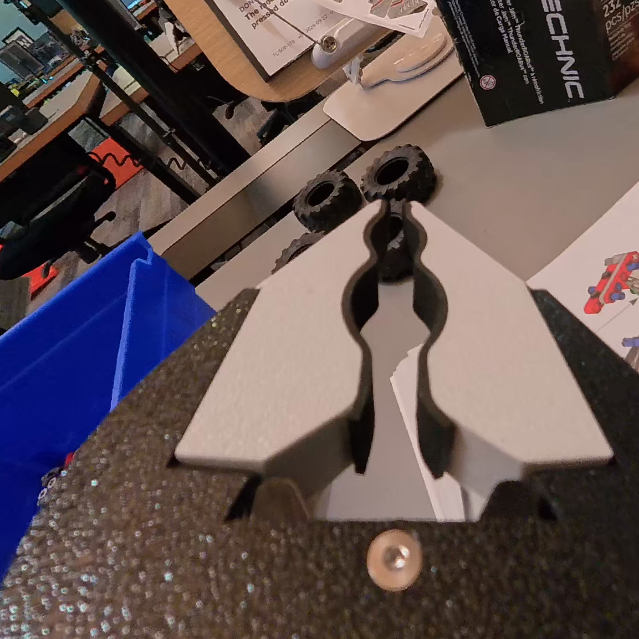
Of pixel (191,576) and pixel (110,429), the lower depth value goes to pixel (191,576).
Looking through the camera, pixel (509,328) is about 83 millimetres away.
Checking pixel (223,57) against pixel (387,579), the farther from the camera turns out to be pixel (223,57).
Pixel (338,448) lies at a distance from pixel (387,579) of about 22 millimetres.
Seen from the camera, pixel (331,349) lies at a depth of 85 millimetres.
